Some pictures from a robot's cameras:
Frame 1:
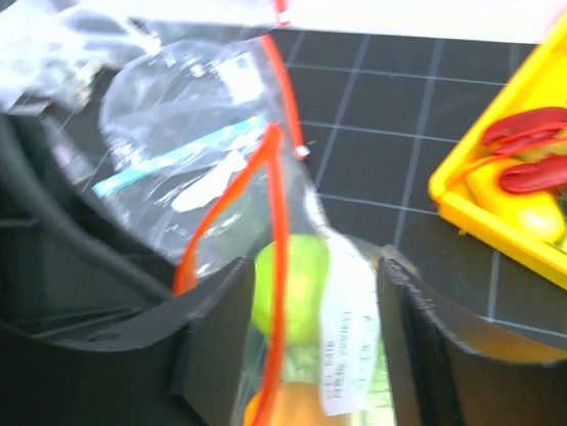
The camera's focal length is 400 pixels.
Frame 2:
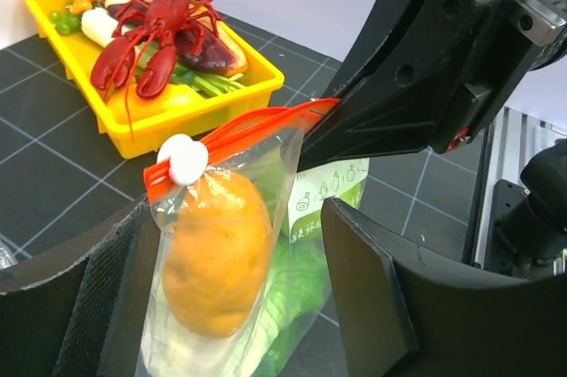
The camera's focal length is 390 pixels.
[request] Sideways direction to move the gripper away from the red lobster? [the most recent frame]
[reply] right
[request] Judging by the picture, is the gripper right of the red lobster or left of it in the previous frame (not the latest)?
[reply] left
